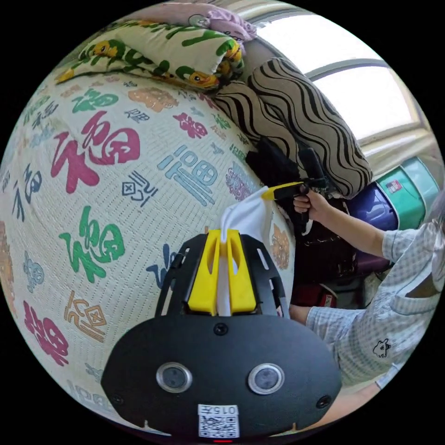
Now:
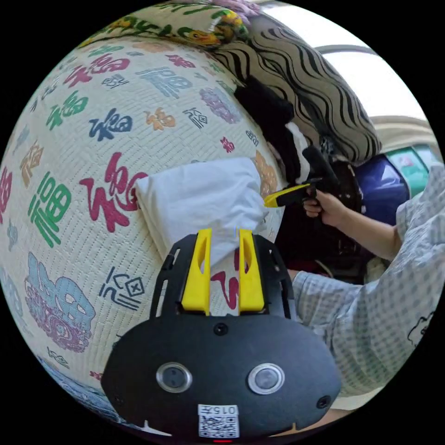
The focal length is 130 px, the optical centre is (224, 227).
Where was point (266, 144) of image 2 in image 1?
[277, 208]
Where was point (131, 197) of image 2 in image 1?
hidden
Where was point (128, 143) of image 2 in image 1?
hidden
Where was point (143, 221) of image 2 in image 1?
hidden
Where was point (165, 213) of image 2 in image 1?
hidden
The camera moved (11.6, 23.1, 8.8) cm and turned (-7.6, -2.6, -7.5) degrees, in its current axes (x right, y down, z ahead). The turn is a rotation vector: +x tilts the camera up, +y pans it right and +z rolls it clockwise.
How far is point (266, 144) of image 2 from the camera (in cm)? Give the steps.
Same point in image 1: (277, 208)
Lens distortion: too large to triangulate
Depth ≈ 49.1 cm
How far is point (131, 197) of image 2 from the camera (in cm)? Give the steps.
Same point in image 1: hidden, so can't triangulate
Depth ≈ 17.5 cm
